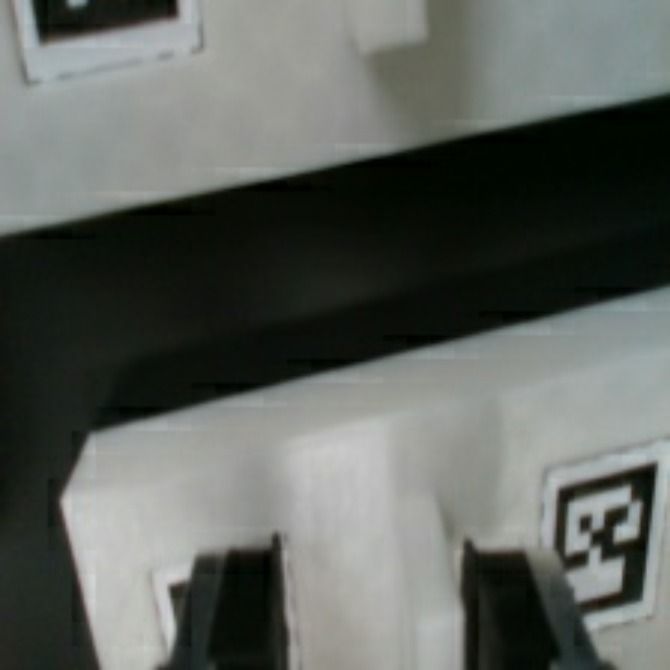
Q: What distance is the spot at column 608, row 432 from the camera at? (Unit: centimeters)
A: Around 9.0 centimeters.
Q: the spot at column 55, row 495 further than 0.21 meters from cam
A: No
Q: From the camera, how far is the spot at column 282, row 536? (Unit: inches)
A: About 3.5 inches.
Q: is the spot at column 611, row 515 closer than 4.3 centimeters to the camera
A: No
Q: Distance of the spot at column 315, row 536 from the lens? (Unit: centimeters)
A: Close to 8.9 centimeters.
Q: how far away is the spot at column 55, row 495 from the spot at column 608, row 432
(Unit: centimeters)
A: About 11.0 centimeters, straight-line.
